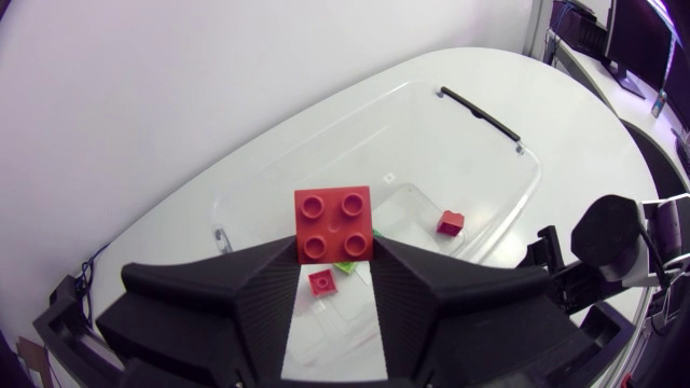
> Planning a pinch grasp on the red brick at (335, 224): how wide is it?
Roughly 1.3 inches.
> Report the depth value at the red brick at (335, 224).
4.0 inches or so.
